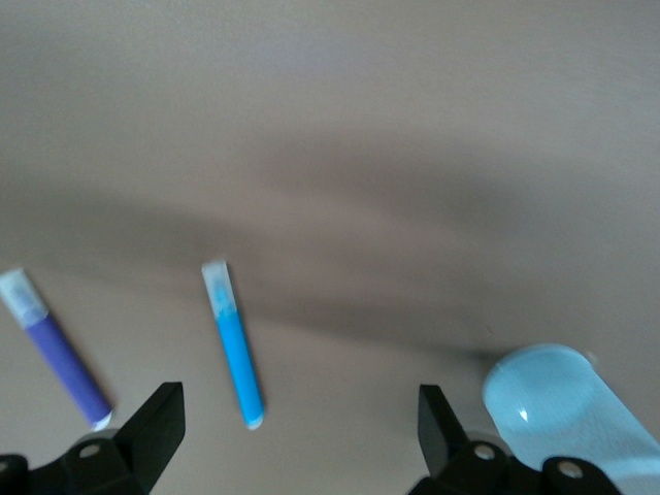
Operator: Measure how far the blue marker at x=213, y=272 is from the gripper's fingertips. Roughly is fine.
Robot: 0.12 m
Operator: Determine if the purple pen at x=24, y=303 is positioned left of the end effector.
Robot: Yes
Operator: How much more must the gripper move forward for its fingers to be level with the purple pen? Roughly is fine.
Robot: 0.10 m
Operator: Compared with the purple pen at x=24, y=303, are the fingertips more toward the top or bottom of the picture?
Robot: Bottom
